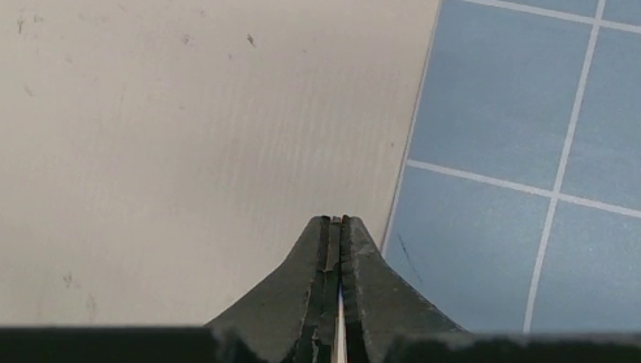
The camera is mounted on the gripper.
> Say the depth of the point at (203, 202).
29.6 cm
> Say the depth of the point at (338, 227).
13.0 cm
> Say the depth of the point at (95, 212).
30.9 cm
